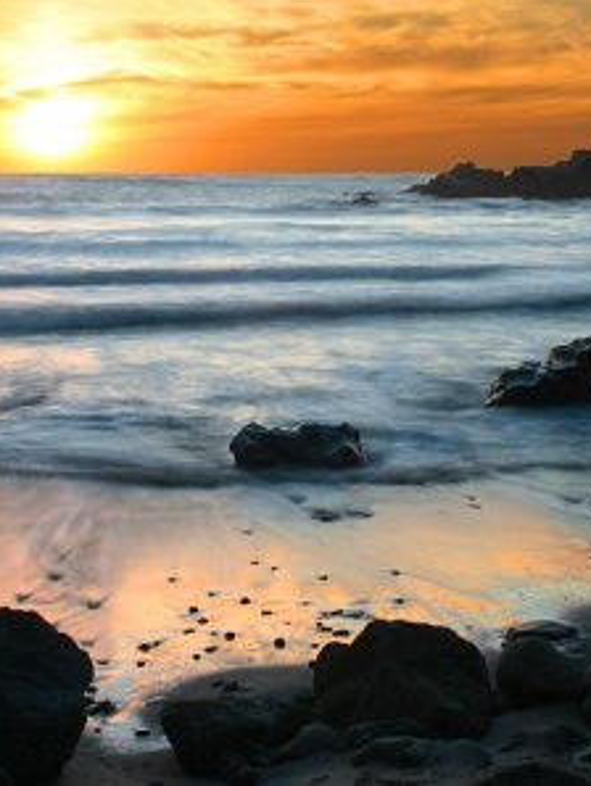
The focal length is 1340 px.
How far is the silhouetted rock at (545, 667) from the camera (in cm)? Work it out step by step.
Edges: (494, 672), (585, 672)
Actual size ~ 32.8 cm
Size in pixels = 585 - 494 = 91 px
Distance = focal length * actual size / size in pixels = 1340 * 32.8 / 91 = 483.0 cm
